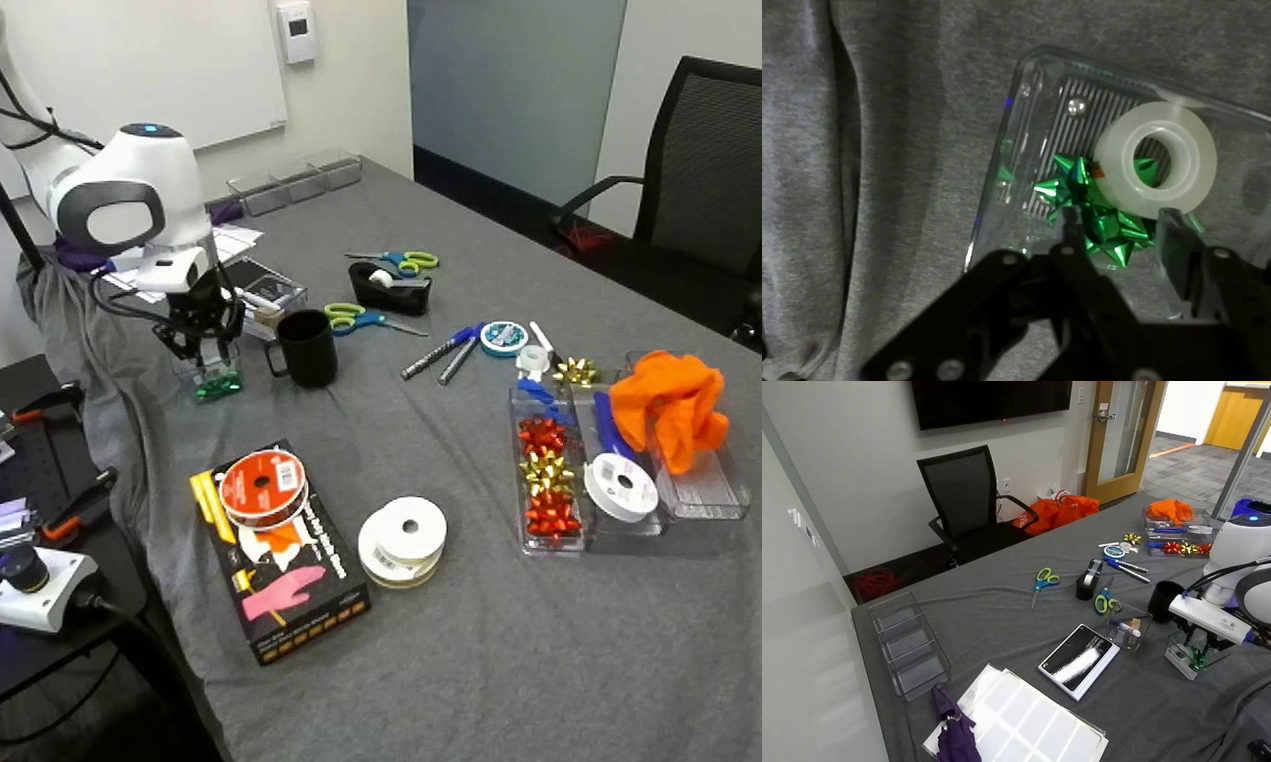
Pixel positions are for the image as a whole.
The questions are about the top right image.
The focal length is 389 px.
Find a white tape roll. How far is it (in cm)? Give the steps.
Position in the image: (1193, 169)
Endpoints: (1137, 215), (1177, 94)
Span in pixels = sqrt((1177 - 1137)^2 + (215 - 94)^2) = 127 px
Real span: about 6.4 cm
Depth = focal length * real span / span in pixels = 389 * 6.4 / 127 = 19.6 cm
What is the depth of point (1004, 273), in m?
0.112
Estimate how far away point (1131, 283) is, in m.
0.238
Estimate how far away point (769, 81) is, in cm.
18.2
